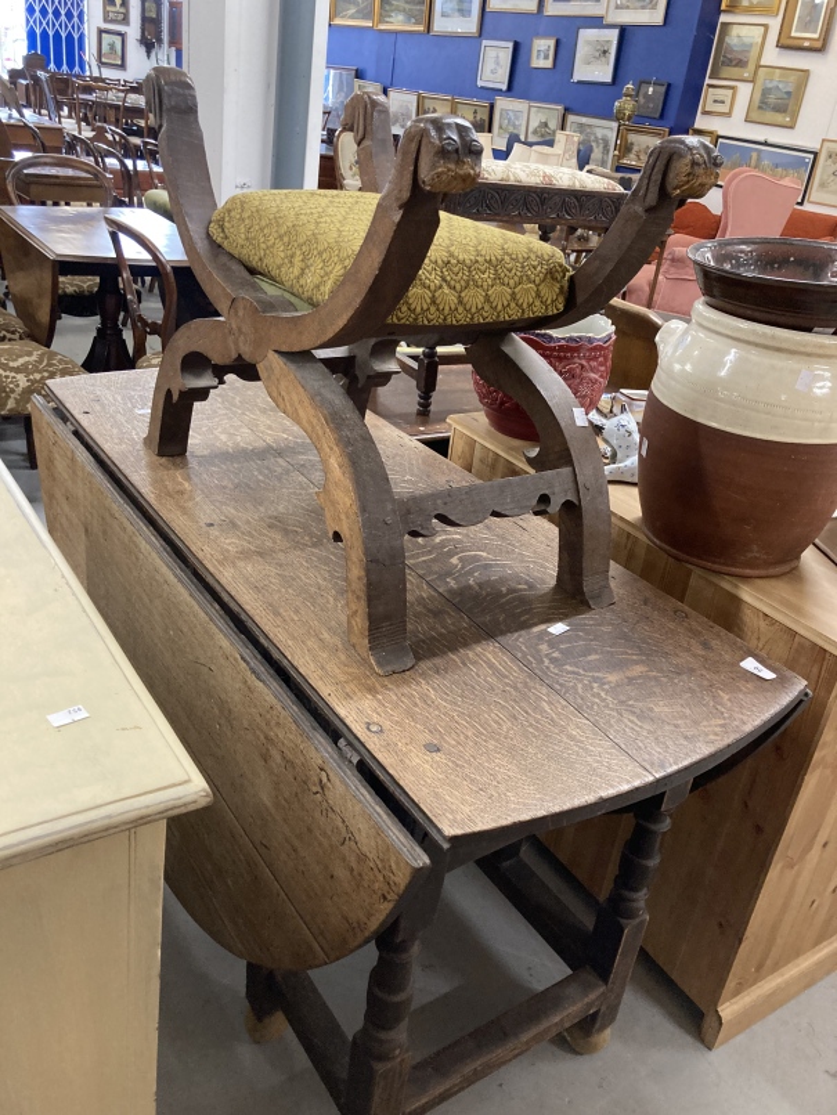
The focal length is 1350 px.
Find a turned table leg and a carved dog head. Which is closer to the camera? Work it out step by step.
Turned table leg: pixel (626, 916), depth ≈ 231.6 cm
Carved dog head: pixel (678, 170), depth ≈ 188.7 cm
Compare the depths: 188.7 < 231.6
Answer: carved dog head
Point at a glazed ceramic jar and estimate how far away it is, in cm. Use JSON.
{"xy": [739, 444], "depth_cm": 215.9}
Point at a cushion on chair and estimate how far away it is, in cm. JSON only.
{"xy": [436, 292], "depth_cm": 200.0}
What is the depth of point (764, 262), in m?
2.352
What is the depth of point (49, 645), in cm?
179.3
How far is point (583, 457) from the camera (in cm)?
214.5
